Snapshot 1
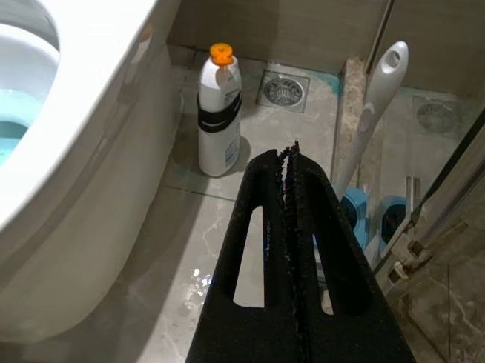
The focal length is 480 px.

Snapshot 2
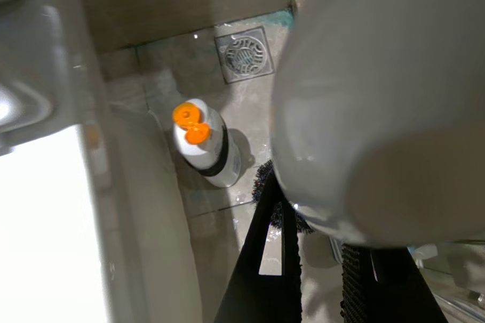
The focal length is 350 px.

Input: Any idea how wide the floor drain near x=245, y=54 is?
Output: Just about 0.097 m.
